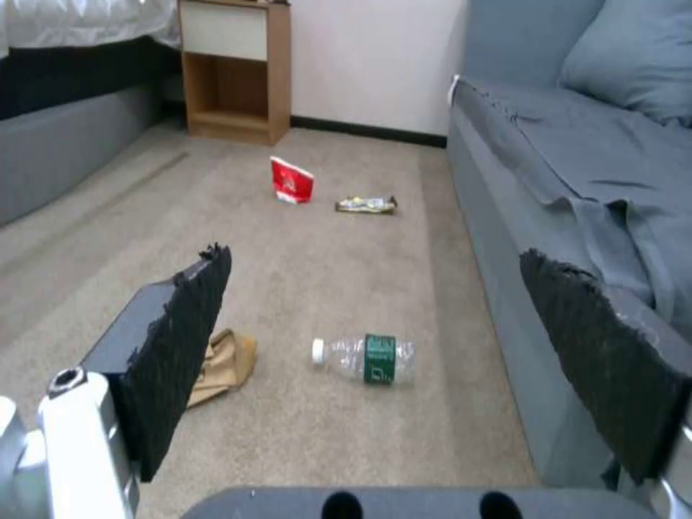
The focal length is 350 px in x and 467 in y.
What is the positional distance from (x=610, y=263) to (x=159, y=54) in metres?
1.675

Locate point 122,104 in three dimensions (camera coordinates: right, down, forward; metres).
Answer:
(-0.858, -0.447, 1.327)

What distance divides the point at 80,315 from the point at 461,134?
1.113 meters

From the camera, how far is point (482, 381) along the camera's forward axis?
634 mm

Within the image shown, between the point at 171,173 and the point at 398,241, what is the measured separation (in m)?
0.826

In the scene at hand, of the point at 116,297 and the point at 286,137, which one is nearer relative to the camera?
the point at 116,297

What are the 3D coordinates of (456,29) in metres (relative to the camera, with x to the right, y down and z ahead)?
(0.492, -0.779, 1.569)

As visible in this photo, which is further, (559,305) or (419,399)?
(419,399)

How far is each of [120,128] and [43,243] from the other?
0.595 metres

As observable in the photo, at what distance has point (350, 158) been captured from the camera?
1.522 m

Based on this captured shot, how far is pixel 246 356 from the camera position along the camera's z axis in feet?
1.930

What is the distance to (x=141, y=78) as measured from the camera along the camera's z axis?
1.380 meters

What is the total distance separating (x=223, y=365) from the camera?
1.840 ft

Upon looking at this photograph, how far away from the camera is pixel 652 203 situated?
370 mm

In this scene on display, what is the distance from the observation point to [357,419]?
1.811 ft

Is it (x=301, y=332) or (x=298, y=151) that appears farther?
(x=298, y=151)

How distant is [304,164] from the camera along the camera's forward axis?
4.637ft
